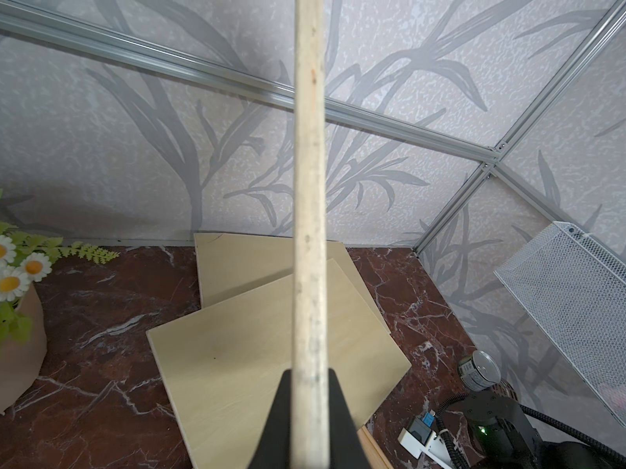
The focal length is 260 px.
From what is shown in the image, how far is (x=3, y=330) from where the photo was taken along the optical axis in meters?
0.251

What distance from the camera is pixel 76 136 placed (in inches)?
17.54

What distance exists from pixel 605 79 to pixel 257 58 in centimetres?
79.3

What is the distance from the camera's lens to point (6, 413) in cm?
35.8

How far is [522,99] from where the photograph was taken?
706 millimetres

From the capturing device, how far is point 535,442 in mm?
362

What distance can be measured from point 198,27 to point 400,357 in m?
0.704

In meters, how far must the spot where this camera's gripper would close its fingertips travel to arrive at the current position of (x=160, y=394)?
0.470

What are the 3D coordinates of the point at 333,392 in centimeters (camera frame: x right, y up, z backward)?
(0.6, -4.5, -8.0)

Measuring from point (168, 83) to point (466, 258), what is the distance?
946 mm

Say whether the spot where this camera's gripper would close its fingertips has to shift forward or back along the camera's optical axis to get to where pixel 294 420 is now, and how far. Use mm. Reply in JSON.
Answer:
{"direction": "back", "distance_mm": 32}

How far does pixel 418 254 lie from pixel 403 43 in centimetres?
71.7

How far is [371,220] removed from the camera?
86.8 centimetres

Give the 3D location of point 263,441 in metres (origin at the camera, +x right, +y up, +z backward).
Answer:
(-0.012, -0.047, -0.063)

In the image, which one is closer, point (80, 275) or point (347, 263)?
point (80, 275)

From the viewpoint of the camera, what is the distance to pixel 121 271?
546 millimetres

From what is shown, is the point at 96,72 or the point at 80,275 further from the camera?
the point at 80,275

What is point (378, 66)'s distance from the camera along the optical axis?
531mm

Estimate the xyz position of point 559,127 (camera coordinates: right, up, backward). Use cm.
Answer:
(63.8, 25.9, -69.0)

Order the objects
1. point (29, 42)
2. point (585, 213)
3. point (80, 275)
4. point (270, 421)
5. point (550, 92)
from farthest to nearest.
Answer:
point (550, 92) > point (585, 213) > point (80, 275) > point (29, 42) > point (270, 421)

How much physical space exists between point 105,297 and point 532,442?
72.6 centimetres

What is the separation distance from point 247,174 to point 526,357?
881 mm

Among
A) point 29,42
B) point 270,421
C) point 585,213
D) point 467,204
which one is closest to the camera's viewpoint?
point 270,421

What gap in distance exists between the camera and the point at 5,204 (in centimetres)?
48.0

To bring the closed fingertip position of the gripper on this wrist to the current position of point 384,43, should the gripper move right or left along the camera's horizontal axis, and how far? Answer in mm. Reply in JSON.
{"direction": "right", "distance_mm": 139}

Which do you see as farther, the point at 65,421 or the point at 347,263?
the point at 347,263

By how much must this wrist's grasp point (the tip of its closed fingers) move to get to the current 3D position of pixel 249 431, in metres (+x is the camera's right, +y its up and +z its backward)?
(-0.084, -0.197, -0.256)
